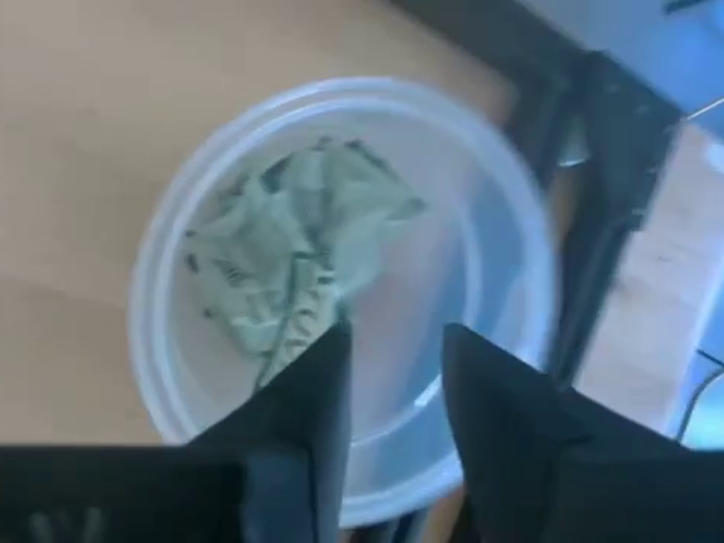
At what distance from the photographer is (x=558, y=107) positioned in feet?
0.690

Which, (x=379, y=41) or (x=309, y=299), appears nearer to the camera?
(x=309, y=299)

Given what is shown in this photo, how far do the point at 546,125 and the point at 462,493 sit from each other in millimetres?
167

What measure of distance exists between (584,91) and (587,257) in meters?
0.073

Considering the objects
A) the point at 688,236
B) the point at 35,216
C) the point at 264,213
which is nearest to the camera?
the point at 264,213

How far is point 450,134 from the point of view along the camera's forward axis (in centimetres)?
12.3

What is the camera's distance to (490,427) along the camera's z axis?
0.250 ft

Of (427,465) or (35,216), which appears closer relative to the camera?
(427,465)

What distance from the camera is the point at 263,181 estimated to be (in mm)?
128

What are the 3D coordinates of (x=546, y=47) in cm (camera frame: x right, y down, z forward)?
(7.6, -9.3, 20.5)

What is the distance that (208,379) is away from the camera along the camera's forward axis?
187mm

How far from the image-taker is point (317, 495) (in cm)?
7.0

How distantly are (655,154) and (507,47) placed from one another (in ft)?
0.287

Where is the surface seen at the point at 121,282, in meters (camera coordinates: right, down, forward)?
(-0.086, 0.004, 0.170)

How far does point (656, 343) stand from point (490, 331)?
7.34 inches

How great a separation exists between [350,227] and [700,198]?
0.794 feet

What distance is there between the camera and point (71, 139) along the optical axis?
0.521 ft

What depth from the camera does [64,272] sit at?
6.41 inches

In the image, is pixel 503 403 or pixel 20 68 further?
pixel 20 68

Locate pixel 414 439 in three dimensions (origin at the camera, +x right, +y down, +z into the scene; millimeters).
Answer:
(15, 48, 141)

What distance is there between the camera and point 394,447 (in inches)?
5.51

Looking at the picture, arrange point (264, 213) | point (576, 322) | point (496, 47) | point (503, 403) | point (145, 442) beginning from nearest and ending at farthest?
point (503, 403) < point (264, 213) < point (145, 442) < point (496, 47) < point (576, 322)

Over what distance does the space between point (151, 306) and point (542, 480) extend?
7.8 centimetres
